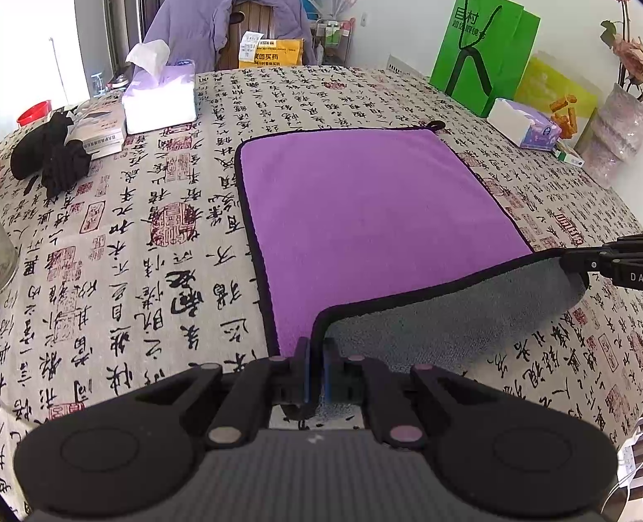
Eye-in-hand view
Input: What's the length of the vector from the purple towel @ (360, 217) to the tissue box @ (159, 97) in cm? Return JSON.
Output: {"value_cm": 30.1}
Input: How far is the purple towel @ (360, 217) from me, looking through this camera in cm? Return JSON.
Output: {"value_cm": 27.9}
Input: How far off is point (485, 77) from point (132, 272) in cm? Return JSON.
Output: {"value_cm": 66.3}
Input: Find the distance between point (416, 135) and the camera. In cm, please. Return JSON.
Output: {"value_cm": 39.7}
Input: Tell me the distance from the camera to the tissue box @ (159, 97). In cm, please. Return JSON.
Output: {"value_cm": 31.9}
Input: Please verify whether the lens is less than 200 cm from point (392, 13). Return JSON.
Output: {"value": true}
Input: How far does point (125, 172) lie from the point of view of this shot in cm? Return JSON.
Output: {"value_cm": 29.5}
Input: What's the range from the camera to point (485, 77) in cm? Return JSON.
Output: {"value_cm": 47.4}
